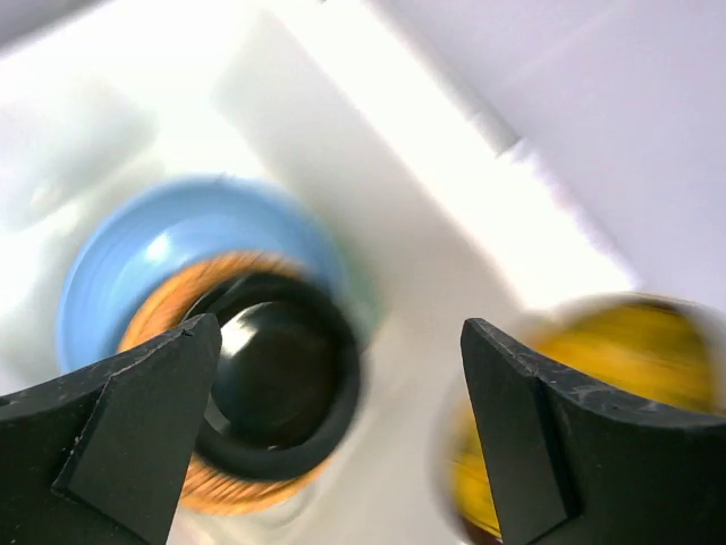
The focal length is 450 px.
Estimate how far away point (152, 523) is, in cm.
10.4
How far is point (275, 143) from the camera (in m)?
0.415
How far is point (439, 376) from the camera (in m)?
0.431
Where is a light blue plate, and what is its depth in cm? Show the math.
Location: (190, 220)
Endpoints: (62, 292), (314, 223)
Span in the image = √((314 - 62)² + (292 - 223)²) = 261 px
Actual span ≈ 17.3 cm
Distance from the camera = focal length × actual span / span in the image = 450 × 17.3 / 261 = 29.8 cm
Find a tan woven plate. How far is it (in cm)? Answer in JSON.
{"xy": [210, 491], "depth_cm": 28.4}
